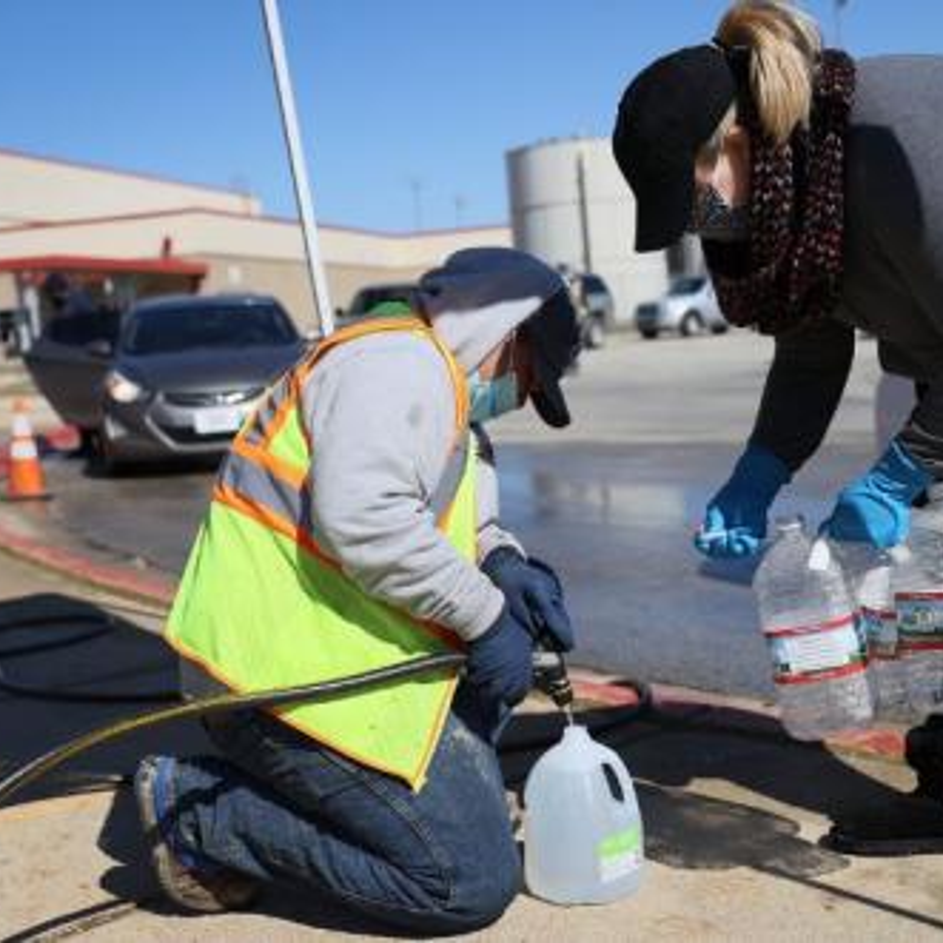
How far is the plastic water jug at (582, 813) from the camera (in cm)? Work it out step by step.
Edge pixels: (582, 724), (582, 905)
True span ~ 36.2 cm
Span in the image = 905 - 724 = 181 px
Focal length ~ 1540 px
Depth = focal length * true span / span in the image = 1540 * 36.2 / 181 = 308.0 cm
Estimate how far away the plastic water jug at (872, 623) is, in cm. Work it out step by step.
Edge pixels: (858, 543), (904, 724)
True span ~ 37.0 cm
Span in the image = sqrt((904 - 858)**2 + (724 - 543)**2) = 187 px
Depth = focal length * true span / span in the image = 1540 * 37.0 / 187 = 304.7 cm
